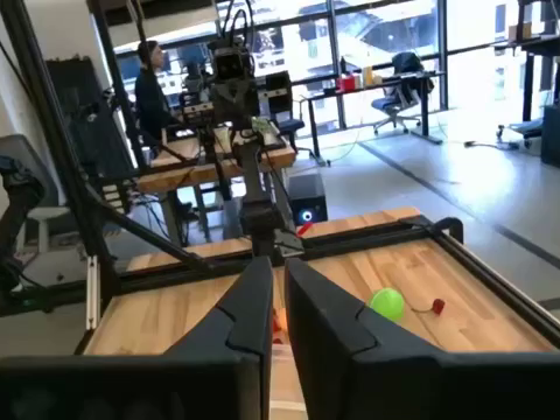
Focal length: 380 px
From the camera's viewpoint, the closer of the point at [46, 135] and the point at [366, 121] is the point at [46, 135].
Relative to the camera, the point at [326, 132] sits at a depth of 4.77 meters.
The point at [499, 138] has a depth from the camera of 4.03 meters.
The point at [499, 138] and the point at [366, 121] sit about 1.46 meters from each other.
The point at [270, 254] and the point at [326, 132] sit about 4.12 meters from each other.
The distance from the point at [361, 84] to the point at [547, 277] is 2.83 meters.
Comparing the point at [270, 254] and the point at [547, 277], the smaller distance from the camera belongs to the point at [270, 254].
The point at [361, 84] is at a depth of 4.23 meters.
